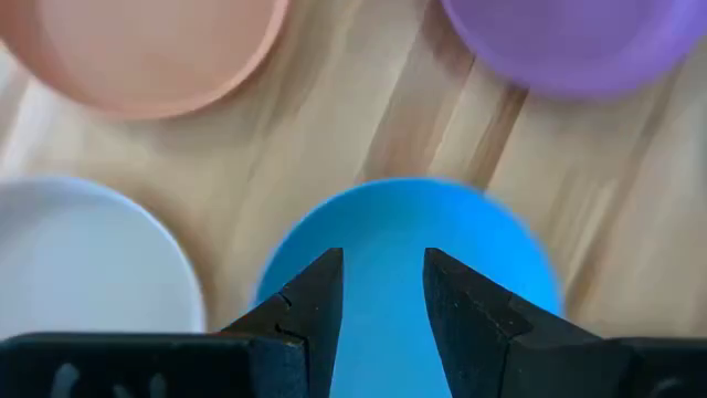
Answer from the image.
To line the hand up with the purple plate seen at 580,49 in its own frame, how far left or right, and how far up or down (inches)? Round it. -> right: 6 inches; up: 3 inches
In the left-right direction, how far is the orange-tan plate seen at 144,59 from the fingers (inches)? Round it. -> left: 6 inches
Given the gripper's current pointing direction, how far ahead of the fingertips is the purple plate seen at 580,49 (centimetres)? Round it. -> about 17 centimetres
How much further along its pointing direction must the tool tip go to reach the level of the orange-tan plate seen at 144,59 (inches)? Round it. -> about 6 inches
